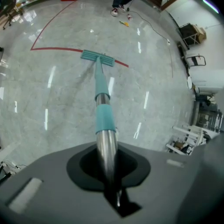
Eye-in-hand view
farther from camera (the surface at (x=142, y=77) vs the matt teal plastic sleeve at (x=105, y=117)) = The surface at (x=142, y=77).
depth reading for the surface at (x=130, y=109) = 75 cm.
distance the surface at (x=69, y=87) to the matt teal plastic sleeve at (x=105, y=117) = 58 cm.
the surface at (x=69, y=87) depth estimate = 49 cm.
